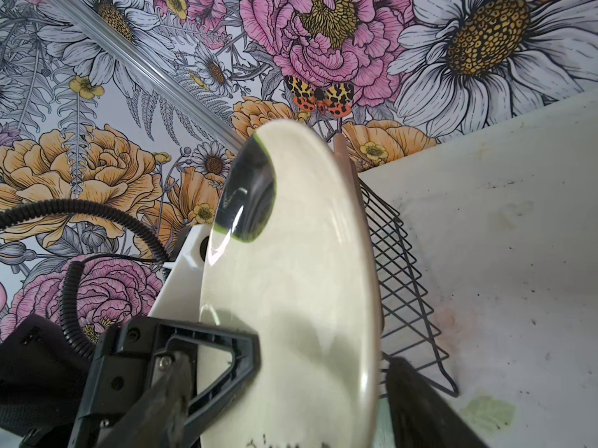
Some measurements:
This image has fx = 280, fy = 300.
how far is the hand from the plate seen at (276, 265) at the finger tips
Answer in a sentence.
Measured from the fingertips, the plate seen at (276, 265) is 4.5 cm away.
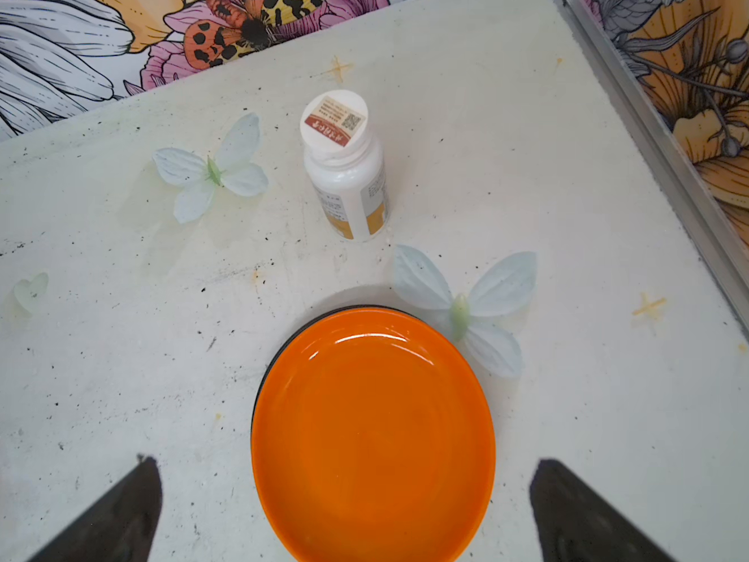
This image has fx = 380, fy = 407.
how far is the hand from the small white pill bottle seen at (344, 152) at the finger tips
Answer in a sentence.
Measured from the fingertips, the small white pill bottle seen at (344, 152) is 15.4 cm away.
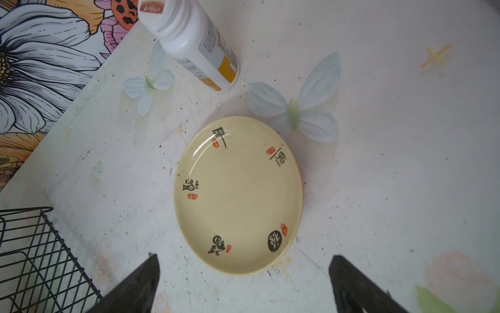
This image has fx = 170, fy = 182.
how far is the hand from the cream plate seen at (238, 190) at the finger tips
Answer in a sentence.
Measured from the fingertips, the cream plate seen at (238, 190) is 10.8 cm away.
